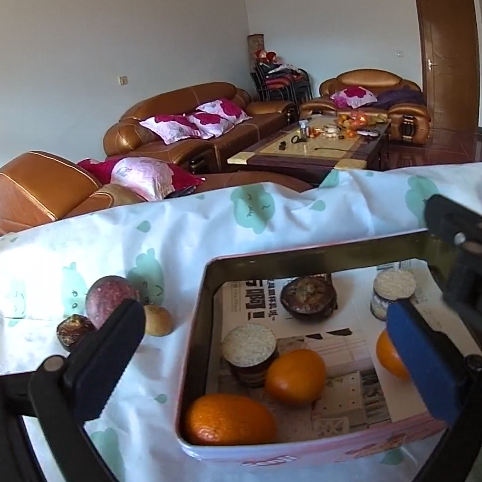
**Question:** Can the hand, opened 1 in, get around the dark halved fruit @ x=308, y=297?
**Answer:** no

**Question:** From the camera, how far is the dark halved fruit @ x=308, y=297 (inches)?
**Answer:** 8.2 in

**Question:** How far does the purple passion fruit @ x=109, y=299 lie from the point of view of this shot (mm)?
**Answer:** 205 mm

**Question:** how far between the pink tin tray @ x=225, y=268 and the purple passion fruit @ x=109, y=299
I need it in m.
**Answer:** 0.100 m

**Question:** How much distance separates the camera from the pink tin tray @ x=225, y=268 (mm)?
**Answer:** 232 mm

